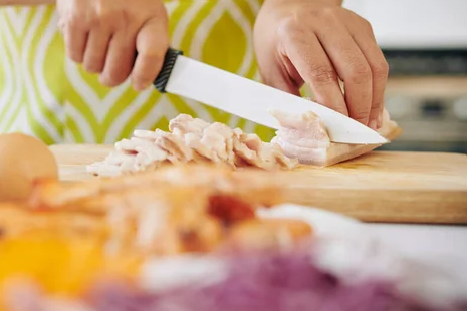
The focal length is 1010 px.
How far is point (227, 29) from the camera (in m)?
0.84
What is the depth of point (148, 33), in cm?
73.2
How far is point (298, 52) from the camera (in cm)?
71.3
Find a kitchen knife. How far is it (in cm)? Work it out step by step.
Position in the image: (252, 98)
Opposite edges: (162, 70), (387, 140)
Apparent size = √((387 - 162)² + (140 - 70)²) = 236 px
Physical size ≈ 17.1 cm
Distance from the camera = focal length × physical size / apparent size = 1010 × 17.1 / 236 = 73.2 cm
